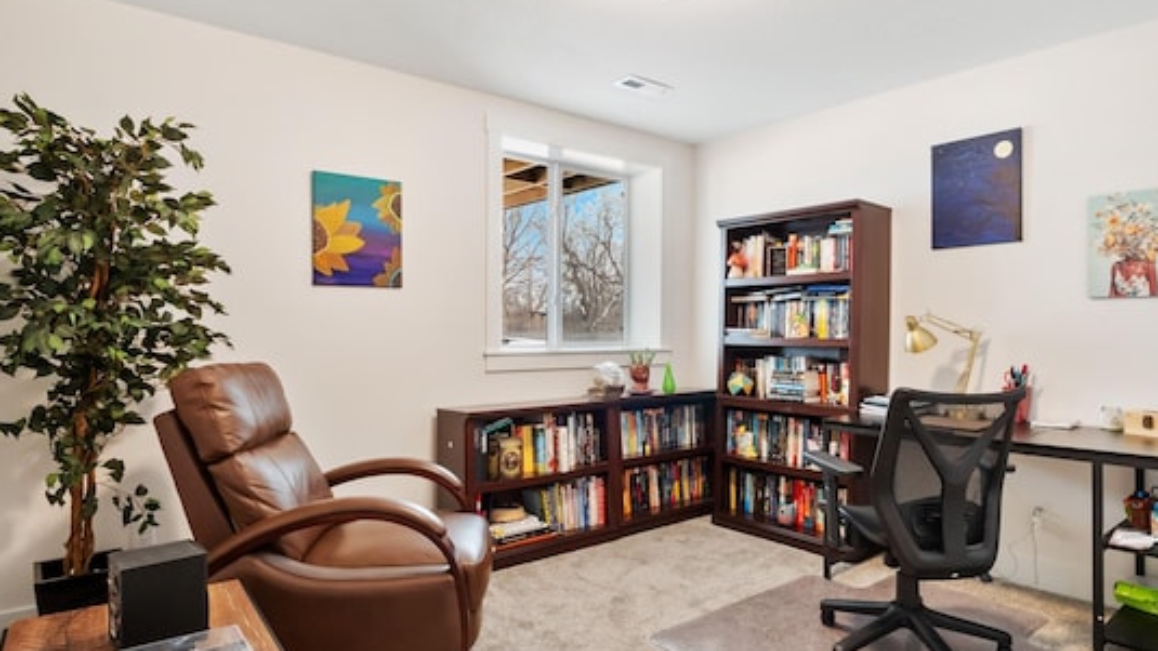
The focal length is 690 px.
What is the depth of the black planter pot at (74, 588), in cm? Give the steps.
Edge pixels: (38, 614), (116, 551)
True span ≈ 32.3 cm
Apparent span = sqrt((116 - 38)^2 + (614 - 551)^2) = 100 px
Distance = focal length * true span / apparent span = 690 * 32.3 / 100 = 222.9 cm
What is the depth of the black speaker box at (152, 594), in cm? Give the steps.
Edge pixels: (159, 543), (159, 641)
True span ≈ 21.3 cm
Apparent span = 641 - 543 = 98 px
Distance = focal length * true span / apparent span = 690 * 21.3 / 98 = 150.0 cm
